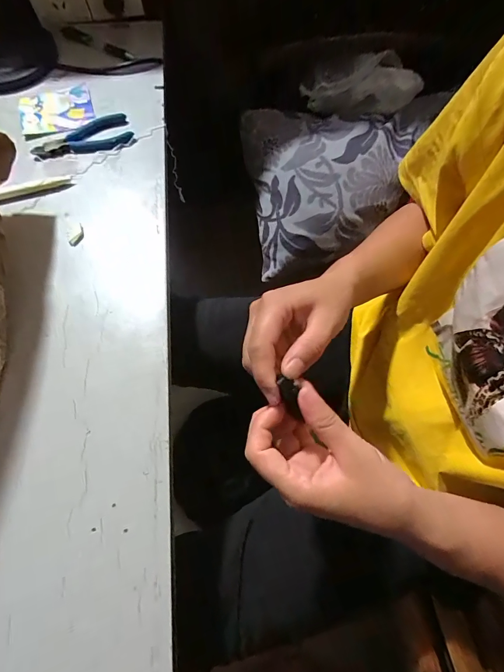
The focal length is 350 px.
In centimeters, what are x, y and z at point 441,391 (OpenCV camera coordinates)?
(18.4, 5.4, 34.1)

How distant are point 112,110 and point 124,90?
0.163ft

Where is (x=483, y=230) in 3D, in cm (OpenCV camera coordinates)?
(17.9, -8.2, 27.2)

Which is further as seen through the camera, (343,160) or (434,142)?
(343,160)

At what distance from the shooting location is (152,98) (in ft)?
1.65

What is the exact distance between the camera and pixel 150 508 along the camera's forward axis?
0.980 ft

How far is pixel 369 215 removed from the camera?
0.60m

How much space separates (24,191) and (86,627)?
1.490 ft

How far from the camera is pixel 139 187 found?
0.45 metres

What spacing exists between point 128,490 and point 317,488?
176 mm

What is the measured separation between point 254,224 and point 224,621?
2.004ft

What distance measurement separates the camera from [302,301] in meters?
0.26

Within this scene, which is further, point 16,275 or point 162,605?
point 16,275

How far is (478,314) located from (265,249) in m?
0.44

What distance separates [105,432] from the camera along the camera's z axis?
32.6cm

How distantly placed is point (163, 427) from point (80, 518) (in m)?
0.10

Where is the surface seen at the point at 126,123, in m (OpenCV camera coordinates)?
(-0.172, -0.291, 0.482)

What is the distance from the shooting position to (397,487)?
22.3 cm

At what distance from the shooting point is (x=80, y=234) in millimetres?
407

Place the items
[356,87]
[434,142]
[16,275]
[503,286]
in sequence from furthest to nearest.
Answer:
[356,87] → [16,275] → [434,142] → [503,286]

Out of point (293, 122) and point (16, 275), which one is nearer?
point (16, 275)

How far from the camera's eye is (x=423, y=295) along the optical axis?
33.3 centimetres

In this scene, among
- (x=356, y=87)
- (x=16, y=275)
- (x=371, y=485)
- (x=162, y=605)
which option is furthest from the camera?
(x=356, y=87)
